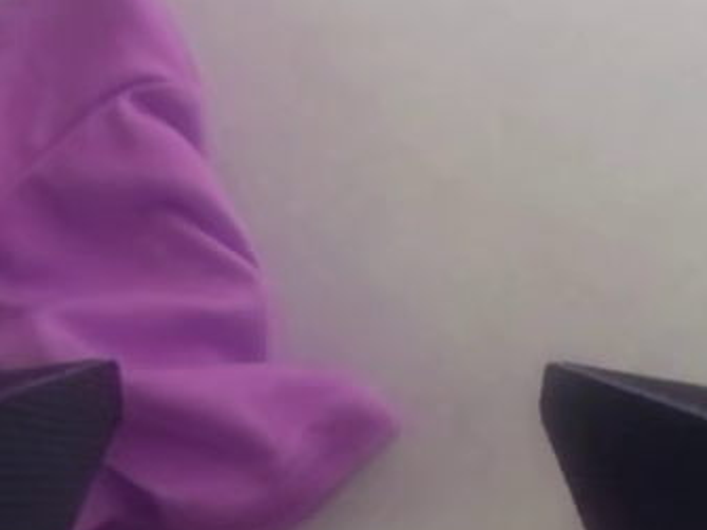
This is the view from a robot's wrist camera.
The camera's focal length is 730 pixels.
Operator: Which is nearer to the camera, would you say: the surface at x=665, y=427 or the surface at x=180, y=11?
Robot: the surface at x=665, y=427
Operator: Please tell me the depth of the surface at x=475, y=186 as seen from the camera.
Robot: 0.217 m
Operator: What's the 3D distance the surface at x=627, y=138 to the surface at x=475, y=186?
Robot: 0.055 m
Operator: So how far away from us is the surface at x=444, y=169 in this picture?
Robot: 0.217 m
Operator: Is distance camera to the surface at x=359, y=163 smaller than 0.48 m? (yes/no)
Robot: yes
Operator: How far is the surface at x=444, y=169 located from the surface at x=665, y=427?
Robot: 0.148 m
Operator: depth of the surface at x=212, y=7
Robot: 0.223 m
